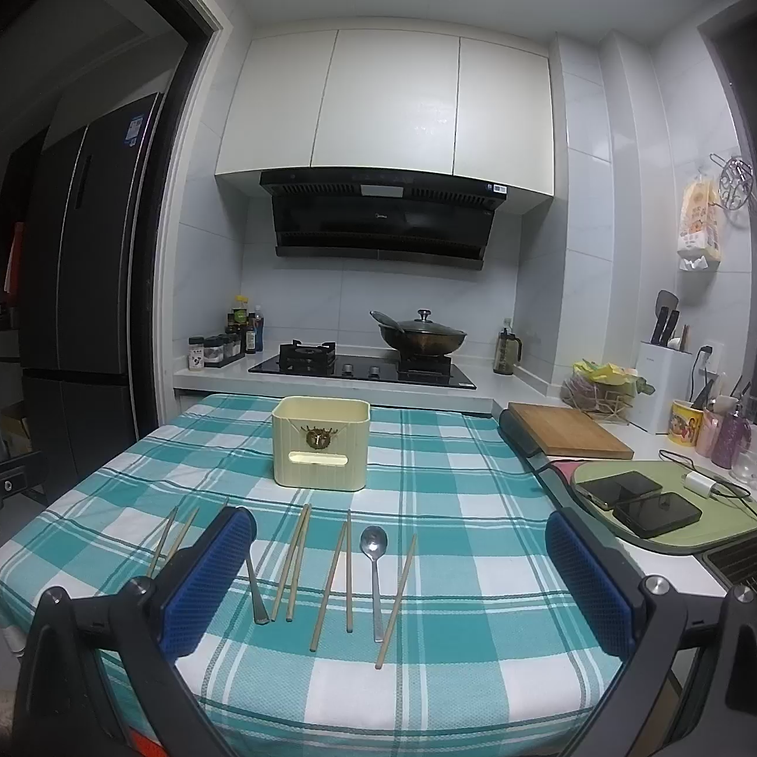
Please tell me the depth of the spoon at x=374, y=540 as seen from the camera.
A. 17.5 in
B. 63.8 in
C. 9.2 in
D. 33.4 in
A.
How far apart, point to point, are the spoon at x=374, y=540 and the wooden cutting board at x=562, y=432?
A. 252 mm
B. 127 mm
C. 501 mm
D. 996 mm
C.
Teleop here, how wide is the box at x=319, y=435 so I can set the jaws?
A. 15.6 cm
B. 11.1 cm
A.
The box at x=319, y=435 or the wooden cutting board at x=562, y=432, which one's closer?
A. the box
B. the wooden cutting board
A.
